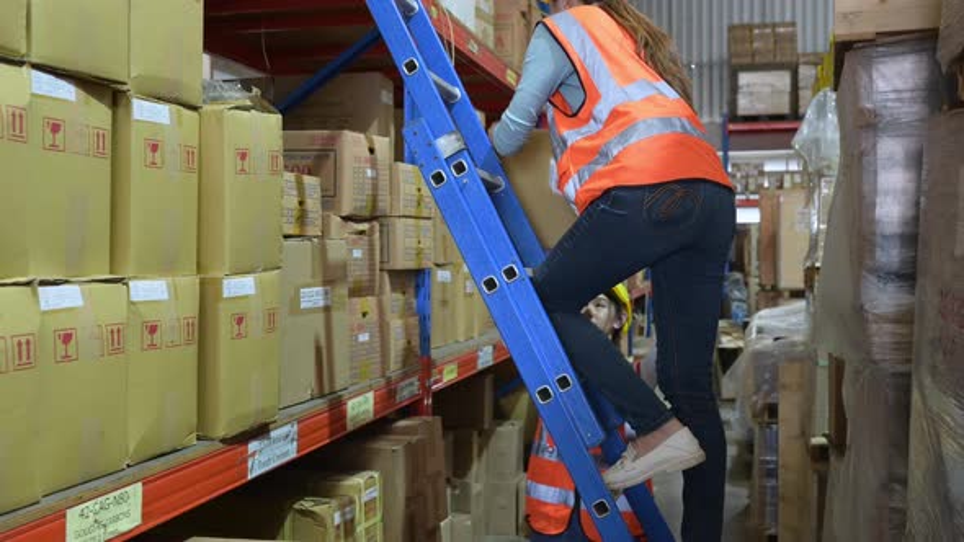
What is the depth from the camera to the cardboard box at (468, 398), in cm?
455.5
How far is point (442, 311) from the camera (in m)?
3.773
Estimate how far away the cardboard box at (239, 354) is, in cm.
205.5
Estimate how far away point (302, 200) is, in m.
2.510
